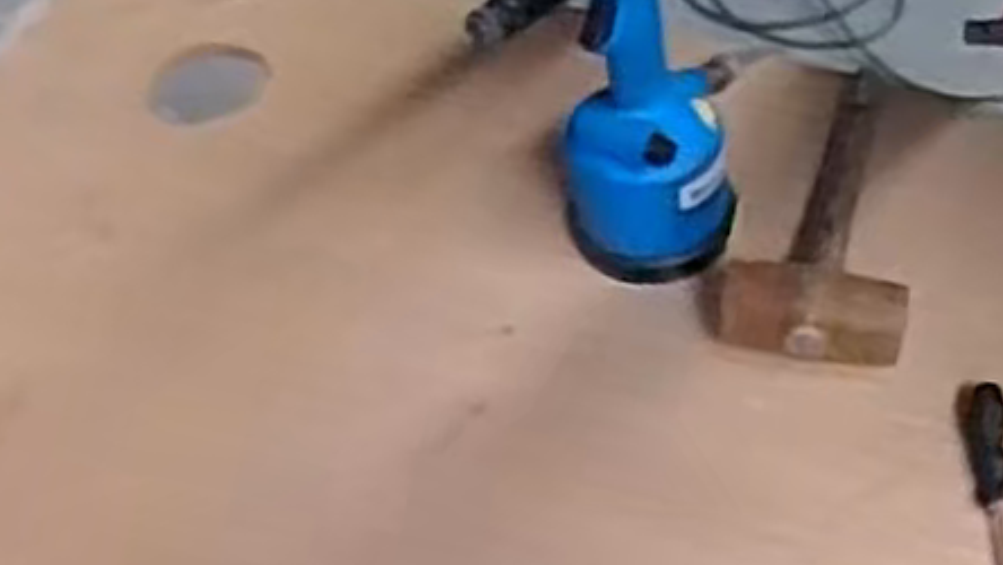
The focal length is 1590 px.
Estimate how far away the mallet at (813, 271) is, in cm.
113.3
